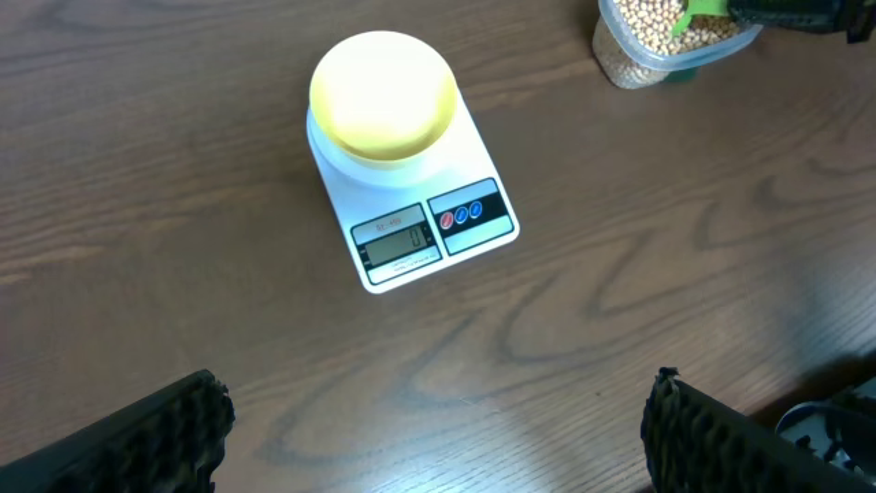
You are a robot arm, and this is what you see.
**Is my end effector aligned on the pale yellow bowl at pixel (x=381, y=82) inside 3 cm? Return a boolean.**
false

**Distance from the end of the fingers to the scale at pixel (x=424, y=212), please.**
I estimate 31.3 cm.

**What is the depth gap between the gripper fingertips and the pale yellow bowl, along the approach direction only?**
I'd say 34.8 cm.

